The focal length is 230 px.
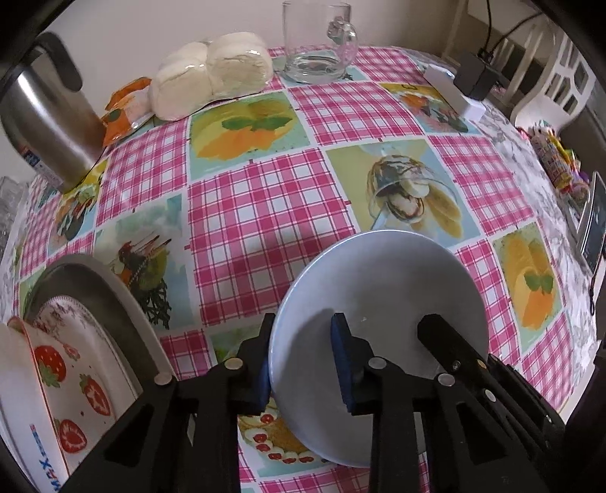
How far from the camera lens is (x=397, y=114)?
206 millimetres

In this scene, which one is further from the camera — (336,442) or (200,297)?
(200,297)

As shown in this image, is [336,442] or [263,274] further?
[263,274]

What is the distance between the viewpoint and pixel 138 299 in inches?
5.87

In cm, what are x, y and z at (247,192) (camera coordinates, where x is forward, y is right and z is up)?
(17.5, -4.3, 5.4)

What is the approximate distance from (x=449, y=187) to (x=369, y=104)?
0.128 metres

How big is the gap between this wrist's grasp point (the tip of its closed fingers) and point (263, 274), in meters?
0.044

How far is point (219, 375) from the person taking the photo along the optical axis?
0.231ft

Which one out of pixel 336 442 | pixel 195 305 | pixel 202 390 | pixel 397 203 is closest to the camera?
pixel 202 390

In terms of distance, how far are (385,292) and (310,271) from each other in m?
0.054

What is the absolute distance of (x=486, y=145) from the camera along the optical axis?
7.92 inches

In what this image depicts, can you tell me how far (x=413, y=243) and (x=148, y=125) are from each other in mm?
326

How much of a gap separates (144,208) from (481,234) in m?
0.309

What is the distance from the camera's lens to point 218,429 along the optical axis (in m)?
0.047

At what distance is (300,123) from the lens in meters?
0.198

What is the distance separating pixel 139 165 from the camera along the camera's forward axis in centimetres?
19.1

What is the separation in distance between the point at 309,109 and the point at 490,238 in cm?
22.0

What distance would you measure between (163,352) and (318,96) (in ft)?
0.898

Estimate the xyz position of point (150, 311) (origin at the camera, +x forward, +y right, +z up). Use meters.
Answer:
(0.146, -0.114, -0.039)

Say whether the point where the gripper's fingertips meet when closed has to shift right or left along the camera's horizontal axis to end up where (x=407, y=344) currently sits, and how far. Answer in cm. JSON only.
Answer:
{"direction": "right", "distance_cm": 6.7}

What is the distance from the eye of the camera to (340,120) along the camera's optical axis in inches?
7.82

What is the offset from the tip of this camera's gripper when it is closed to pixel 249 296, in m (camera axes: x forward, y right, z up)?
(0.020, -0.034, 0.011)

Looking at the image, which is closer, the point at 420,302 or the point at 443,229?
the point at 420,302

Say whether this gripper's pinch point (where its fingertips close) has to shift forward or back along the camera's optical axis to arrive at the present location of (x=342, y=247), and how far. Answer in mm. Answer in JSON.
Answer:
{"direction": "back", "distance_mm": 20}

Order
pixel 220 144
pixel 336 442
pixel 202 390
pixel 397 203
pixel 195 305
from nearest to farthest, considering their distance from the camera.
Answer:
pixel 202 390 < pixel 336 442 < pixel 195 305 < pixel 397 203 < pixel 220 144

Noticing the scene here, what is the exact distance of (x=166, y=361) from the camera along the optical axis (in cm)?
7.9

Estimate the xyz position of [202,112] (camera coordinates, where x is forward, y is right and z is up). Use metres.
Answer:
(0.212, -0.115, 0.172)
